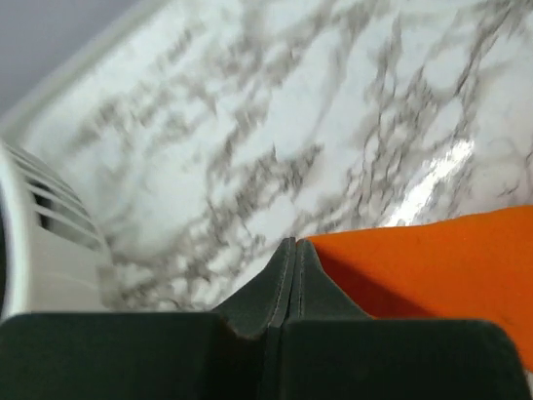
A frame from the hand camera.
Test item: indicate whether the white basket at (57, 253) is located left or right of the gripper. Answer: left
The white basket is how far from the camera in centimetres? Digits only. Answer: 31.7
